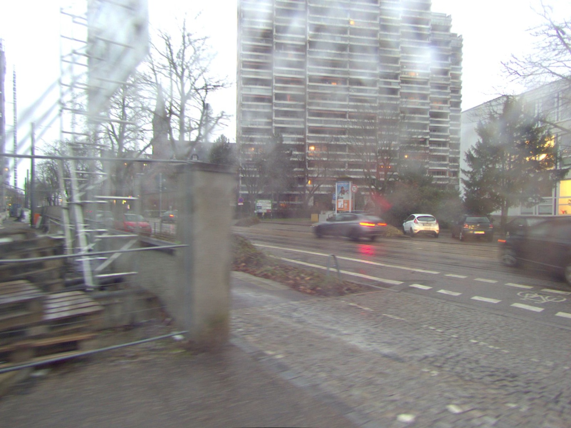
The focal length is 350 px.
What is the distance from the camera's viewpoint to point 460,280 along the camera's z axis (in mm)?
8597

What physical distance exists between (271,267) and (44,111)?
598 centimetres

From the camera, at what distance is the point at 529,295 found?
7.23 meters

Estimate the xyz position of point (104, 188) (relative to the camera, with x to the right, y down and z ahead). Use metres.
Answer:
(-3.31, -0.46, 6.36)

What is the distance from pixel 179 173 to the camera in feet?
50.5

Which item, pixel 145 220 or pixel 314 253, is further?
pixel 314 253

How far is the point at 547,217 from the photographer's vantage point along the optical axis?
28080 millimetres

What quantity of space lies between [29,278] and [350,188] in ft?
74.9

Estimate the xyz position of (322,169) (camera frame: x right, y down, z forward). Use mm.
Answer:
(5724, -6498, 54228)

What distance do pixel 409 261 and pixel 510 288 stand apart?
3.56 meters

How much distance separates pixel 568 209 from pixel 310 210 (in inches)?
1228

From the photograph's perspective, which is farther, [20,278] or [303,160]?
[303,160]

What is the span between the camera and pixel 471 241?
19558 millimetres

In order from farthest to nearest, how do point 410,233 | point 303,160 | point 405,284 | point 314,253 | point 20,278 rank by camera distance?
point 303,160
point 410,233
point 314,253
point 405,284
point 20,278

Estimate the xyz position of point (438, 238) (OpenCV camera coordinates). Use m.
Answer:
(8.87, 1.36, 20.57)

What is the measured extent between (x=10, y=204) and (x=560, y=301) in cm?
8020

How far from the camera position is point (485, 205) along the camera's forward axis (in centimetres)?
2527

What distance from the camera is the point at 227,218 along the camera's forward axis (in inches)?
1976

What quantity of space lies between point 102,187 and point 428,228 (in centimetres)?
2057

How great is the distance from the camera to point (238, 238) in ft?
37.9

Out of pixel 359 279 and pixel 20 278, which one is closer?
pixel 20 278

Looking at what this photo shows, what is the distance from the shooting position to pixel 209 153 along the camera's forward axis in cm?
6546

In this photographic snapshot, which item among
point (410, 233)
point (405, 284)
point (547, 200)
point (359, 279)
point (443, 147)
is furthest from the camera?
point (443, 147)
